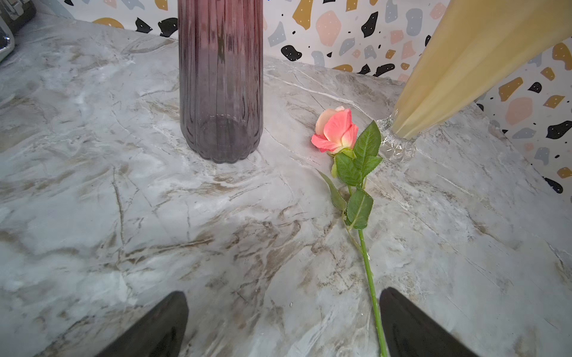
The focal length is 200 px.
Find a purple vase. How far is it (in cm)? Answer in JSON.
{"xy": [219, 25], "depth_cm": 16.0}
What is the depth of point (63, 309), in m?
0.159
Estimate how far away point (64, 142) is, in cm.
22.8
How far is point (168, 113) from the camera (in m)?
0.283
